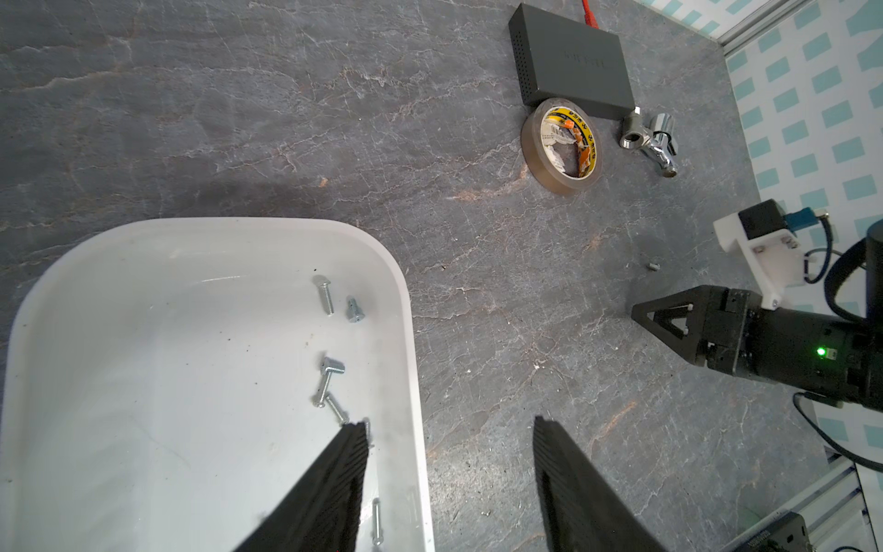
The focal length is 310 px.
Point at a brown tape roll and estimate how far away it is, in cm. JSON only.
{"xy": [556, 108], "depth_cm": 33.5}
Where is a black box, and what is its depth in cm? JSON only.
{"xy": [568, 56], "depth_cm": 35.1}
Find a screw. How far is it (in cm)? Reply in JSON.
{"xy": [326, 292], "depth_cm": 22.3}
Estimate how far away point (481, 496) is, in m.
0.246
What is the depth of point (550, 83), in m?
0.329
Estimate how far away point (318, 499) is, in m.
0.065
